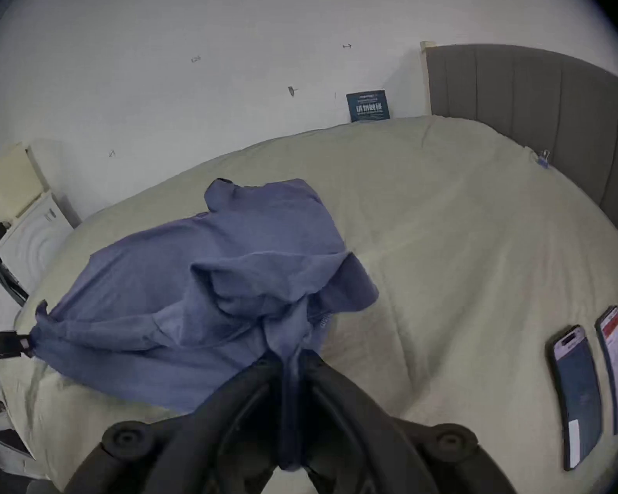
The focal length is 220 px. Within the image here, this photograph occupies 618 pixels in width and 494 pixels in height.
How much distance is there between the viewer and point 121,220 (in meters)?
0.61

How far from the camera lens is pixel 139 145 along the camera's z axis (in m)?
0.80

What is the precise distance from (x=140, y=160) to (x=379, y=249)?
3.902 ft

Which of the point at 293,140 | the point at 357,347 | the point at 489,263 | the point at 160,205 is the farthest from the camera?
the point at 293,140

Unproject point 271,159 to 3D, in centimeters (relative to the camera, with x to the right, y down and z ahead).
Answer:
(-10.5, -25.3, 60.1)

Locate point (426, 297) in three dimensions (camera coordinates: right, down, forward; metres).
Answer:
(0.113, 0.047, 0.190)

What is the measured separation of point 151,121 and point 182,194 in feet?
1.91

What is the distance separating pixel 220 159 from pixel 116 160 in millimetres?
671

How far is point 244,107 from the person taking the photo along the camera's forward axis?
31.01 inches

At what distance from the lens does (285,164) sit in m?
0.53

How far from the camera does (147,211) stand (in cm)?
57.6

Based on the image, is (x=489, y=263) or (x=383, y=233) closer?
(x=489, y=263)

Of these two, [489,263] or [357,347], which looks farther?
[489,263]

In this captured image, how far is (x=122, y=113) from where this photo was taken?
673mm

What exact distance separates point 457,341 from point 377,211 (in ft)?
0.64

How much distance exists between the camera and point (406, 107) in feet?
2.69

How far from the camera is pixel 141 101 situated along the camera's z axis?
669mm

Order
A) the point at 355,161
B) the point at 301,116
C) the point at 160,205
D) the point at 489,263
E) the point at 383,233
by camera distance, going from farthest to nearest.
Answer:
the point at 301,116 → the point at 160,205 → the point at 355,161 → the point at 383,233 → the point at 489,263

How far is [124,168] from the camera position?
85.2cm

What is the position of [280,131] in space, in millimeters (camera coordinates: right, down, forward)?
(-116, -500, 873)

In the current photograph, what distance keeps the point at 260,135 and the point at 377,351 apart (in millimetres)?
947

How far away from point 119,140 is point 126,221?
597 mm

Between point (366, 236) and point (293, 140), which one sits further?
point (293, 140)
